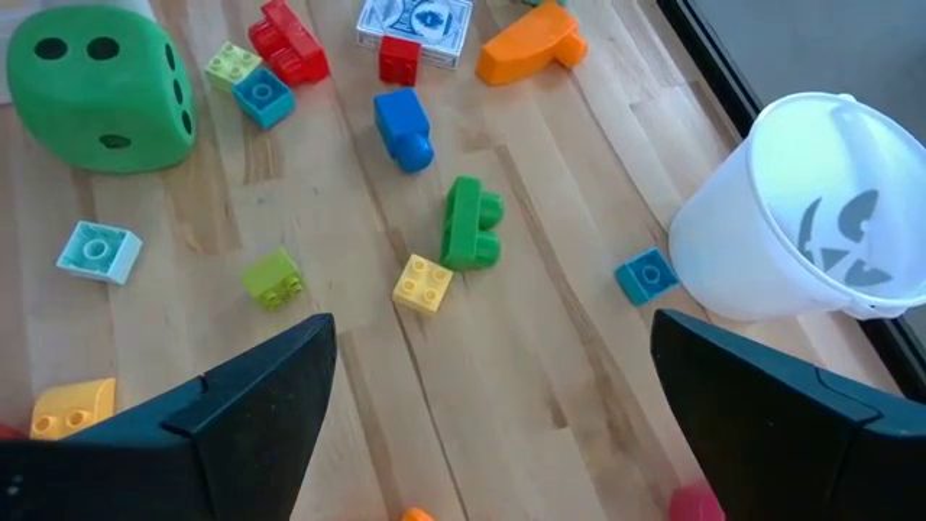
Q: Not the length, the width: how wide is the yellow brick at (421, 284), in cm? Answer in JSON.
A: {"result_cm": 3.2}
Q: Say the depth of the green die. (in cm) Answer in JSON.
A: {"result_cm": 27.7}
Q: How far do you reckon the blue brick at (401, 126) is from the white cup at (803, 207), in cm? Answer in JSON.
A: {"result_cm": 32.7}
